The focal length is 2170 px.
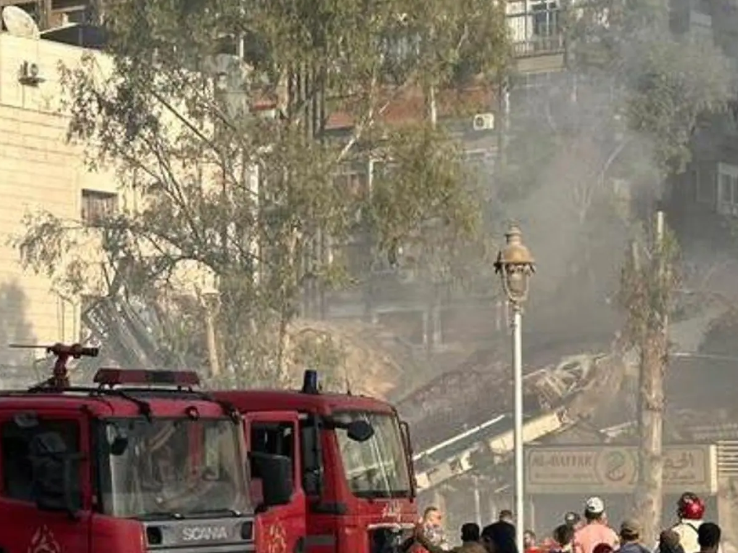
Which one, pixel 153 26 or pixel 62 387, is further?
pixel 153 26

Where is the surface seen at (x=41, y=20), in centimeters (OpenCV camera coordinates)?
(-1083, -849, 7163)

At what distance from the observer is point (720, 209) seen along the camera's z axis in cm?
7090

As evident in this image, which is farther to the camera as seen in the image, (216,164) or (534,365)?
(534,365)

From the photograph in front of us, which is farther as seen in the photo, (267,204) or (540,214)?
(540,214)

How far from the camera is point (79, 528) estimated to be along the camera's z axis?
14476mm

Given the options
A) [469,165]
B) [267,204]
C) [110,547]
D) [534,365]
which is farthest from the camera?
[534,365]

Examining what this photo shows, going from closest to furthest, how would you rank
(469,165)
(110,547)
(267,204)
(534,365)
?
(110,547) → (267,204) → (469,165) → (534,365)

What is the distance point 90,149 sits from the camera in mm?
50204

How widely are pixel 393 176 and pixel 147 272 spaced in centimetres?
544

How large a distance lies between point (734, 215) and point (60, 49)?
25.5 m

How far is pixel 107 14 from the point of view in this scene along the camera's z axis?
42.1 meters

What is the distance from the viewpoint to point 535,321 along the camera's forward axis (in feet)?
204

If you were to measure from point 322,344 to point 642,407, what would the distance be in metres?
12.4

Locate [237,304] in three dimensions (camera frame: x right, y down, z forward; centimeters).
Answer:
(-239, 51, 3934)

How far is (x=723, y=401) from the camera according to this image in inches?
2294

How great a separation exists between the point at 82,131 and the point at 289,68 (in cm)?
497

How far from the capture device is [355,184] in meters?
41.1

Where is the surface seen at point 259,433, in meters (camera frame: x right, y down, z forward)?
(-0.95, 1.36, 18.75)

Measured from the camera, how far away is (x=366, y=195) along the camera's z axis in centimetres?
3985

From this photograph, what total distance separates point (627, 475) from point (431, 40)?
49.1 ft

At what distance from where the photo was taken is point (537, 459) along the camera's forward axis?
52519 millimetres

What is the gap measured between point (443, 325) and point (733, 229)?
11304 mm
